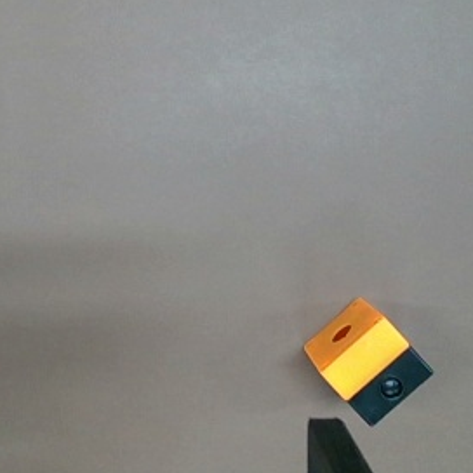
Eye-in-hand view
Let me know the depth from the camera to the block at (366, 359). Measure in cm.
Around 55.7 cm.
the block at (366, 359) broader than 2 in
Yes.
